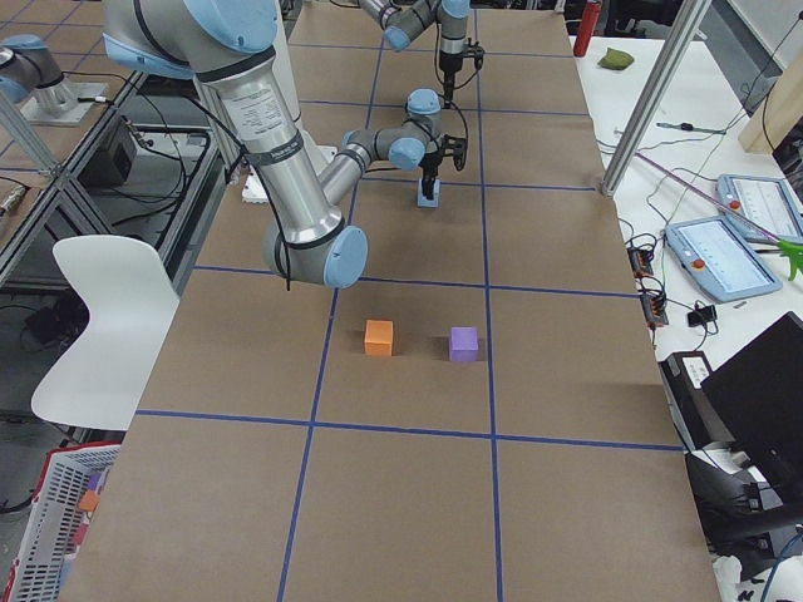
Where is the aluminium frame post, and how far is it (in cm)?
(686, 29), 102.1 cm
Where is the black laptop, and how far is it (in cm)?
(758, 393), 86.2 cm
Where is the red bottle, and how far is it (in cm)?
(587, 26), 198.7 cm
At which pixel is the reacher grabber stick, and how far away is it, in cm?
(793, 250), 133.1 cm
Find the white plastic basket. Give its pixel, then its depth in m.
(45, 549), 1.490 m
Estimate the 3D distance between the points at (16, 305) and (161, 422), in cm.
158.6
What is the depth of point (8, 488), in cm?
162.2
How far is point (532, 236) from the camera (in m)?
1.339
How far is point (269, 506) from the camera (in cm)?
92.5
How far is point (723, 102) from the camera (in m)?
1.903
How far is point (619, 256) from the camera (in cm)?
129.4
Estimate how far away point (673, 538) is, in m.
0.891
